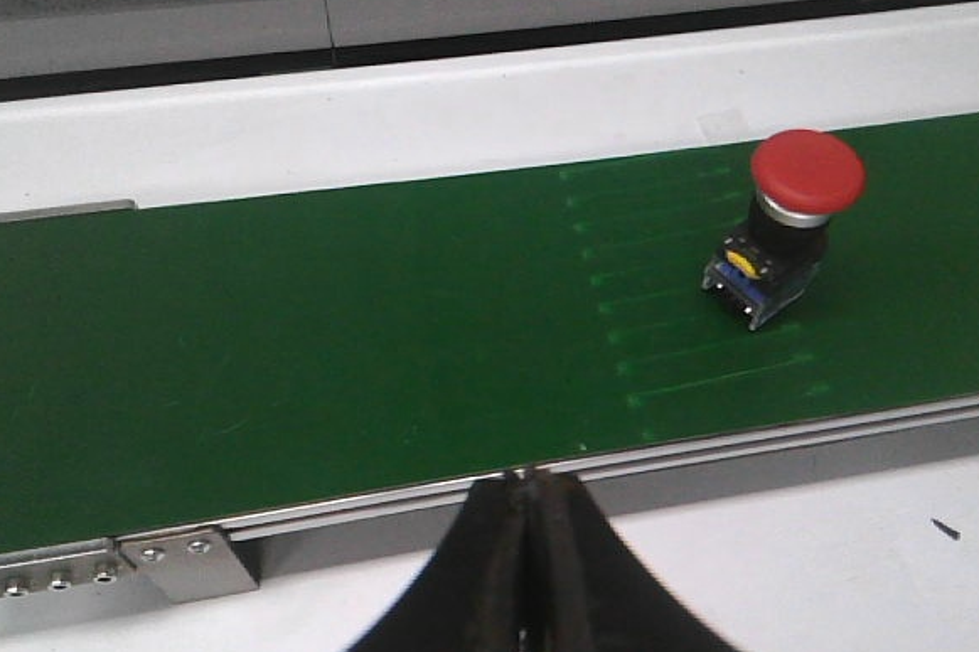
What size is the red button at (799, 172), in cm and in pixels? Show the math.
Actual size ≈ 3.7 cm
Edges: (754, 172), (865, 172)
Size in pixels = 865 - 754 = 111 px
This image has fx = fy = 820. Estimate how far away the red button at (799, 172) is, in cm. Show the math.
Depth = focal length * actual size / size in pixels = 820 * 3.7 / 111 = 27.3 cm
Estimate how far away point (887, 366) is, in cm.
33.3
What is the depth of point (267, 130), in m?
0.484
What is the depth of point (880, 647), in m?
0.342
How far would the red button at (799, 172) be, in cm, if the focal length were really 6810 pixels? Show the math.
Depth = focal length * actual size / size in pixels = 6810 * 3.7 / 111 = 227.0 cm
